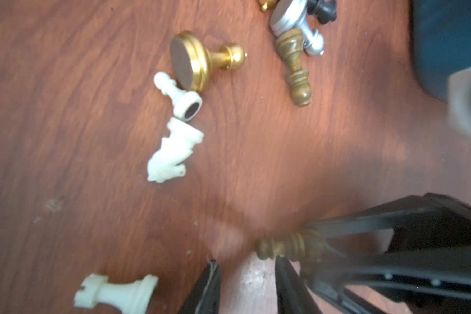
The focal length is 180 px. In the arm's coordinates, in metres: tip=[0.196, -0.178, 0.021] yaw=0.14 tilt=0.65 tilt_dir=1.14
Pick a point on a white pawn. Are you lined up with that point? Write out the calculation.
White pawn: pixel (187, 101)
Where the gripper would land if lowered straight down: (243, 251)
Error right in the picture ≈ -0.034 m
Error up in the picture ≈ 0.076 m
Picture right, in the arm's axes = (cos(yaw), sin(yaw)) = (cos(0.14), sin(0.14)) = (0.990, 0.140)
Picture up, in the arm's axes = (-sin(yaw), cos(yaw)) = (-0.140, 0.990)
Move = error right × picture right + error up × picture up = -0.034 × (0.990, 0.140) + 0.076 × (-0.140, 0.990) = (-0.044, 0.070) m
New position = tip + move = (0.196, -0.178) + (-0.044, 0.070) = (0.152, -0.108) m
Length of the move = √((-0.044)² + 0.070²) = 0.083 m
Lined up (within 0.02 m)? 0.083 ≥ 0.02, so no
